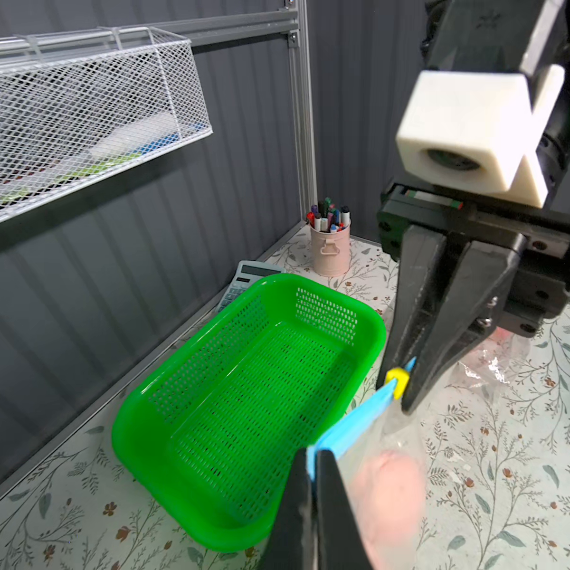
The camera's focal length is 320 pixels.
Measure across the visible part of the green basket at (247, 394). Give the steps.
Actual size ≈ 37.3 cm
Edge pixels: (168, 511), (313, 281)
Size in pixels = √((313 − 168)² + (511 − 281)²) = 272 px
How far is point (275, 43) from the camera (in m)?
0.685
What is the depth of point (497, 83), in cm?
8.1
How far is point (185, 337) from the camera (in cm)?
64.4
